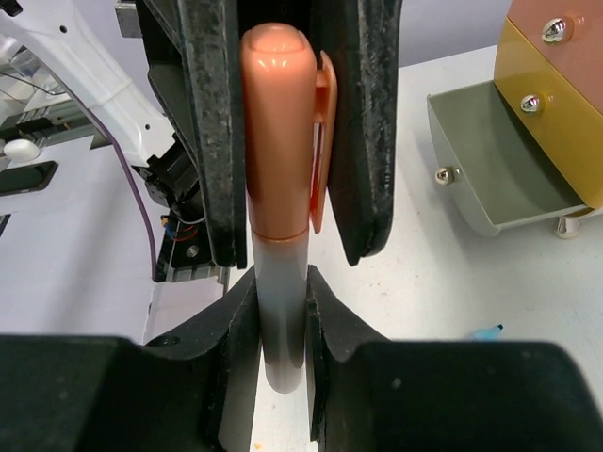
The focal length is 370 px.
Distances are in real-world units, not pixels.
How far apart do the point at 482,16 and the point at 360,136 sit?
0.769 m

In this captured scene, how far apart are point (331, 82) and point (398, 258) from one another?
1.358 ft

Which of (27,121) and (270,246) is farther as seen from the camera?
(27,121)

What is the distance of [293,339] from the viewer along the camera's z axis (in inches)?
4.63

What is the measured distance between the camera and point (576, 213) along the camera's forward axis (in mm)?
363

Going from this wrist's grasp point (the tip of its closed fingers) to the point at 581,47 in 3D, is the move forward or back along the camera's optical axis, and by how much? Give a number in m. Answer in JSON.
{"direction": "forward", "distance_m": 0.148}

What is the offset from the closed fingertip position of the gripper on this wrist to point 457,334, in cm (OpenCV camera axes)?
(17.2, 9.3, 24.1)

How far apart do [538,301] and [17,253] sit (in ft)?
2.698

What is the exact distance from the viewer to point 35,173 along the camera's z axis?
0.791 metres

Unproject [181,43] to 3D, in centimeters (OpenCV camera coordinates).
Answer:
(-1.9, -3.0, 5.8)

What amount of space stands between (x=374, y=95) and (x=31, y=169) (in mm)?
972

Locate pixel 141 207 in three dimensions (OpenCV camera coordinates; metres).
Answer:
(-0.218, -0.033, 0.501)

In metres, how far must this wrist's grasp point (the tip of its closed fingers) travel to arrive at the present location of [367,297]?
0.311

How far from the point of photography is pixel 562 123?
0.340 meters

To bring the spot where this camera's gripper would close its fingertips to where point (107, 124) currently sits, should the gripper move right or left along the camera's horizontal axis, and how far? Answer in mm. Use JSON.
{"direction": "left", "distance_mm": 218}

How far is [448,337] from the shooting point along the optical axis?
391 mm

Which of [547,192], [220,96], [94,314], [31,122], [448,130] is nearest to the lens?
[220,96]

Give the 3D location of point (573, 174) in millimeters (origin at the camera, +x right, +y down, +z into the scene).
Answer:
(255, -53, 342)

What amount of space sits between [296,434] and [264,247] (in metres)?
0.350

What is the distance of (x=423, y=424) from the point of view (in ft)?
0.097

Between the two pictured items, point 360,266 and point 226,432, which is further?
point 360,266

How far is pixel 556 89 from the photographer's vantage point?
1.109 ft

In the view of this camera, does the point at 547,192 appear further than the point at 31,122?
No

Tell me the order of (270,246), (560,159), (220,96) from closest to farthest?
1. (220,96)
2. (270,246)
3. (560,159)

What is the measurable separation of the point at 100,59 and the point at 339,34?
418 mm

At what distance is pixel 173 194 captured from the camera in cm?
48.8

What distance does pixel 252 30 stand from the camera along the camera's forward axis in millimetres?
64
